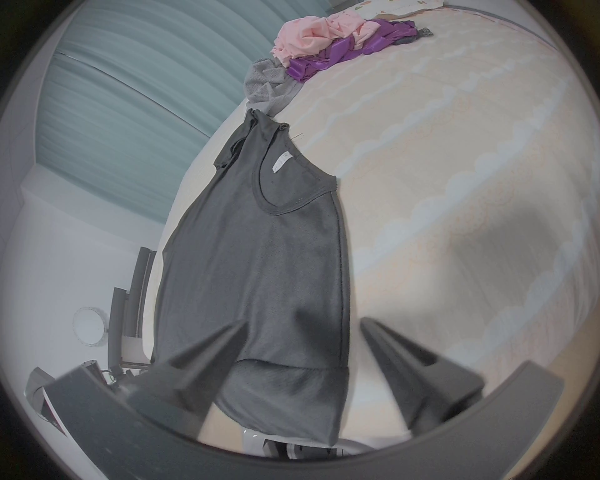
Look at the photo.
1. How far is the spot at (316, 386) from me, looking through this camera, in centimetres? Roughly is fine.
Close to 8 centimetres.
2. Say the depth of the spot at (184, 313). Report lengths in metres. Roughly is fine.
Around 0.22 metres.
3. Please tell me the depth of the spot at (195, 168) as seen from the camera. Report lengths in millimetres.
The spot at (195, 168) sits about 828 millimetres away.
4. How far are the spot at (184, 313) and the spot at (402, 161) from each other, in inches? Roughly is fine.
Just about 14 inches.
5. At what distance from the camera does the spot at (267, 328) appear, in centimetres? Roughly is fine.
Its depth is about 12 centimetres.
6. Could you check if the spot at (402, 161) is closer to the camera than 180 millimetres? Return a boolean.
True
